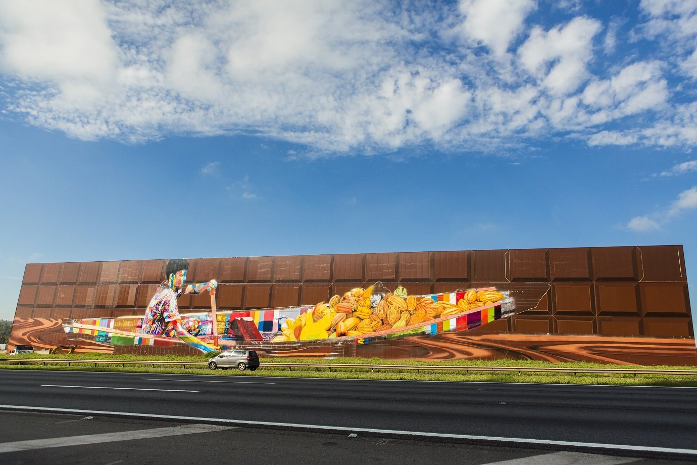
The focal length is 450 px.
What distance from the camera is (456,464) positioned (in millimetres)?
5262

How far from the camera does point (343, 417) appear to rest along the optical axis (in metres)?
8.60

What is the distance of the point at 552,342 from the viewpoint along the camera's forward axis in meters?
32.2

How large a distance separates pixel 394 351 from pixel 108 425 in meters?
28.9

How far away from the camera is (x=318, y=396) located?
12531mm

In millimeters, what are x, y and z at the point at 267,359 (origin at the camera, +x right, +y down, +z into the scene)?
(-6862, 10778, 38062)

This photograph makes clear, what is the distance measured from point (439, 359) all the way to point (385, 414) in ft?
85.2

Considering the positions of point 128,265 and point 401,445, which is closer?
point 401,445

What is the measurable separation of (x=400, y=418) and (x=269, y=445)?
3152 millimetres

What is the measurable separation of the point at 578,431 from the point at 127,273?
46.6 meters

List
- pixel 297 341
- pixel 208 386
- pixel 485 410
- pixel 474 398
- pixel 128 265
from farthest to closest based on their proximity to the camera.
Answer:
pixel 128 265 → pixel 297 341 → pixel 208 386 → pixel 474 398 → pixel 485 410

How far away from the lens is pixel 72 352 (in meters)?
45.2

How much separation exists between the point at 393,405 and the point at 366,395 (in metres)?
2.51

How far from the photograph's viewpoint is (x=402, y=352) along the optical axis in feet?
114

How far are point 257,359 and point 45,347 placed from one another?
31.6 meters

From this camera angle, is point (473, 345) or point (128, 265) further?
point (128, 265)

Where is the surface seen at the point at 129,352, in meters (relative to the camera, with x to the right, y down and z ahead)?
(-21.21, 11.59, 43.19)

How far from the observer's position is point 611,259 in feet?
107

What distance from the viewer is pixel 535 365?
30578 mm

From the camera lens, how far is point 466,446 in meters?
6.19

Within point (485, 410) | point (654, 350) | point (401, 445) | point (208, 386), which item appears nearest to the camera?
point (401, 445)

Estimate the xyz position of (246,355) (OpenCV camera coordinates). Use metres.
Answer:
(-6.58, 7.91, 28.75)

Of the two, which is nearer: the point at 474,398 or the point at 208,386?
the point at 474,398
